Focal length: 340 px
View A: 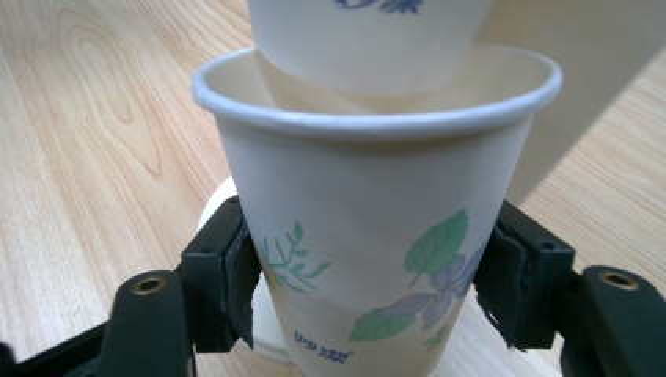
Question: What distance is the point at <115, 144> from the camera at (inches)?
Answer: Around 7.4 inches

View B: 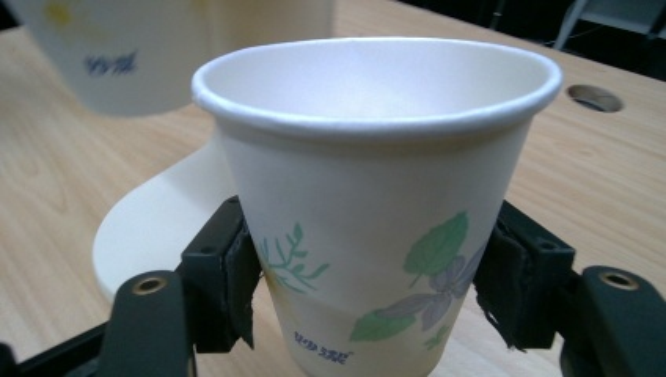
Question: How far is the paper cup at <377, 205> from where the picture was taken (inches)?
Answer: Around 2.0 inches

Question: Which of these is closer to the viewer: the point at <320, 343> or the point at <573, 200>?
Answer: The point at <320, 343>

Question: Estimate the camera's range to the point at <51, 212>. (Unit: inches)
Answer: Around 8.5 inches

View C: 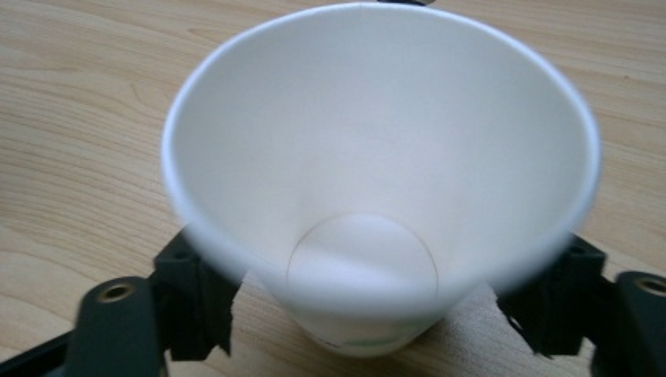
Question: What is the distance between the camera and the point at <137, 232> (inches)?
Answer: Around 5.6 inches

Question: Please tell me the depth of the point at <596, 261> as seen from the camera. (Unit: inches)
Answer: Around 2.5 inches

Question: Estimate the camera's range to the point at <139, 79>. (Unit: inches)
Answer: Around 8.0 inches

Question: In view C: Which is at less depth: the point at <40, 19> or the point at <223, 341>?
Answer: The point at <223, 341>

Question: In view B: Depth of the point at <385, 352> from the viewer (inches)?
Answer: Around 3.0 inches

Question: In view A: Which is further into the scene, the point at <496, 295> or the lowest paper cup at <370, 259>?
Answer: The point at <496, 295>

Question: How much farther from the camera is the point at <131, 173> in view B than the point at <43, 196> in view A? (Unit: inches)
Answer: 3.1 inches

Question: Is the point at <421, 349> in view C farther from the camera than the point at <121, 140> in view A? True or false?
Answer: False

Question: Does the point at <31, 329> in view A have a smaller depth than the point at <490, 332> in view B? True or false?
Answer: True

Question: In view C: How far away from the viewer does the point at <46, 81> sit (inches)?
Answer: Around 8.2 inches

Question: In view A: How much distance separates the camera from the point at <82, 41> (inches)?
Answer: Around 9.7 inches

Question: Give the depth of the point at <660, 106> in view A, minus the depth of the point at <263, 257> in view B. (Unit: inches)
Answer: 7.2 inches

